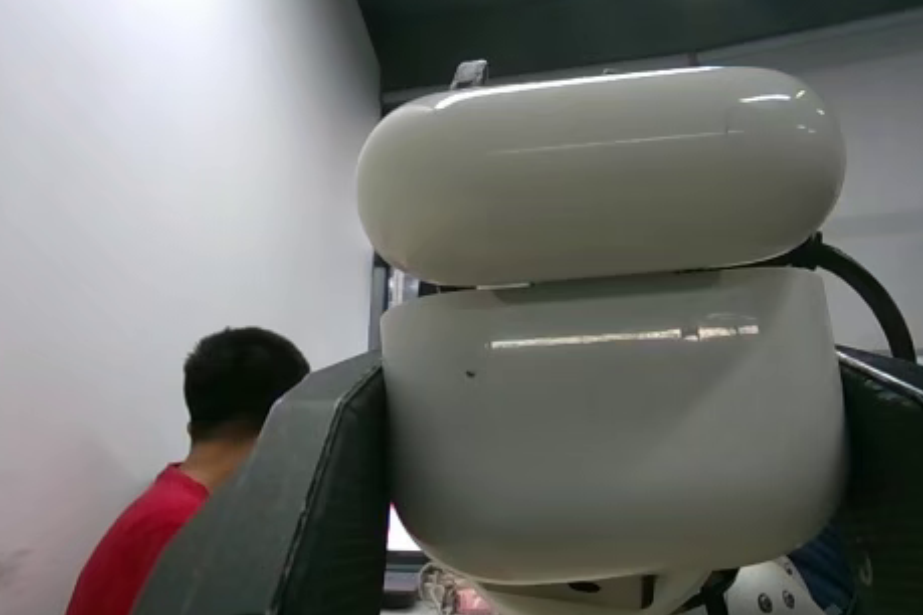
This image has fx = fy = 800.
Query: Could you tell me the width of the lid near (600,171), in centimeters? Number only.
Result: 2.1
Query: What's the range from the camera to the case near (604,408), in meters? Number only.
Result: 0.087
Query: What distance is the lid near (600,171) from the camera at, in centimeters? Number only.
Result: 8.1
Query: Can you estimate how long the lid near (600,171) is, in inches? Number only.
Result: 2.0
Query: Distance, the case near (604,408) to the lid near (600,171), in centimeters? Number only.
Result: 2.5
